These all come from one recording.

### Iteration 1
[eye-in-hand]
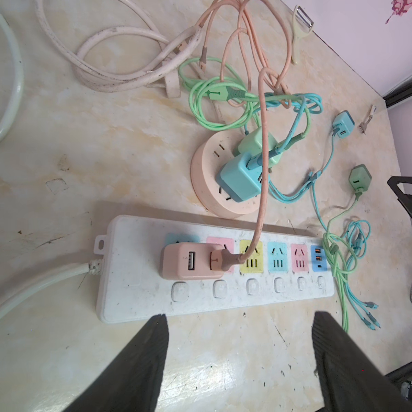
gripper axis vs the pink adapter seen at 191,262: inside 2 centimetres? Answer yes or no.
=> No.
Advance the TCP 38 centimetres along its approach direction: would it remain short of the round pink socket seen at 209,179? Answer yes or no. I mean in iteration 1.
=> No.
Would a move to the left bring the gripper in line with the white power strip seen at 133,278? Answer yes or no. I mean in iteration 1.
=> Yes.

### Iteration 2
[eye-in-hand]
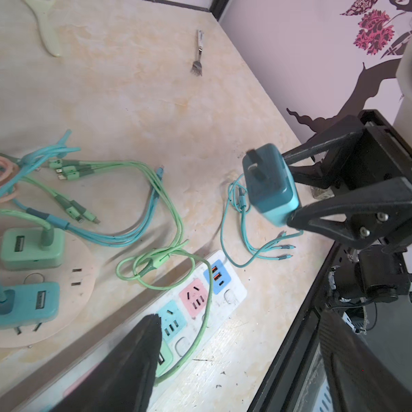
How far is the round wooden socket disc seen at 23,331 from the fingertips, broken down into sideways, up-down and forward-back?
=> Left by 18.6 centimetres / down by 10.2 centimetres / forward by 7.0 centimetres.
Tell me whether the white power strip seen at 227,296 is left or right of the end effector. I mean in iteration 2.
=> Left.
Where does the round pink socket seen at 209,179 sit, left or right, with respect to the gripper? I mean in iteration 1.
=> Left.
